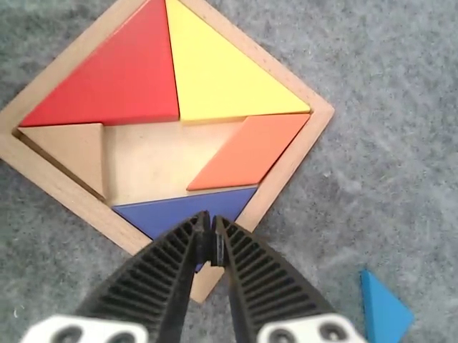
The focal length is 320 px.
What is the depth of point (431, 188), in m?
0.193
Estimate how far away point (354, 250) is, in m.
0.176
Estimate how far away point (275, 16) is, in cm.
18.9
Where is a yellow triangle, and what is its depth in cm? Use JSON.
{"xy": [218, 75], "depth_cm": 16.4}
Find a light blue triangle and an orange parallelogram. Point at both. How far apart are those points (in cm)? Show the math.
Light blue triangle: pixel (383, 311), depth: about 16.8 cm
Orange parallelogram: pixel (250, 150), depth: about 16.1 cm
Offset in the image plane: about 10.8 cm
Depth offset = 16.8 - 16.1 = 0.7 cm
Straight-line distance = sqrt(offset in the image plane^2 + depth offset^2) = sqrt(10.8^2 + 0.7^2) = 10.8 cm
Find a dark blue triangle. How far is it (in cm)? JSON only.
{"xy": [182, 207], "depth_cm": 15.2}
